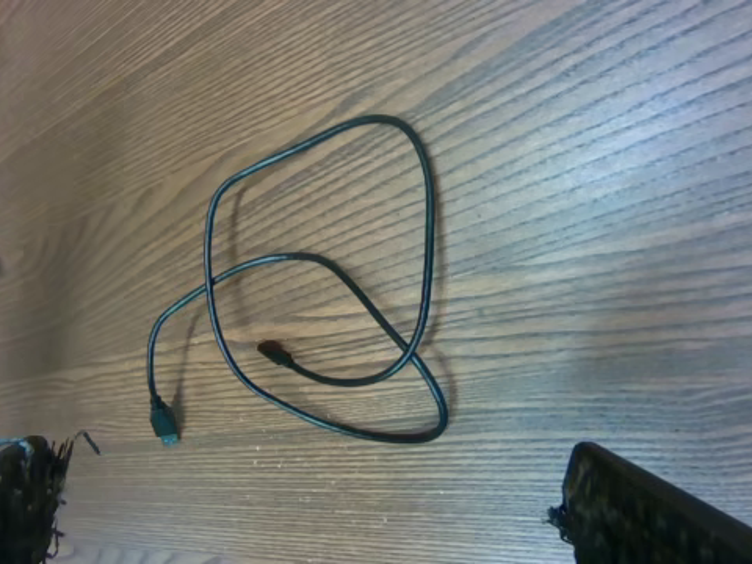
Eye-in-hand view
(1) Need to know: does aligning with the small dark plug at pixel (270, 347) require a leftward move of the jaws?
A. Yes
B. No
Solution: A
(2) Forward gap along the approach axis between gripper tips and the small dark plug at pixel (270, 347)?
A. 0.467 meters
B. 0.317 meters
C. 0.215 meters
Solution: C
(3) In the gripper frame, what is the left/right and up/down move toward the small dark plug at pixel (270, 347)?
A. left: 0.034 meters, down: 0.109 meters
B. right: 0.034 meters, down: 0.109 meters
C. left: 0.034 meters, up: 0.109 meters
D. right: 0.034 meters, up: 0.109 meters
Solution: A
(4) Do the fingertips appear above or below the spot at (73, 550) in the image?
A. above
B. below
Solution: A
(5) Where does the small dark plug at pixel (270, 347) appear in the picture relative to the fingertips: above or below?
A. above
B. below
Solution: A
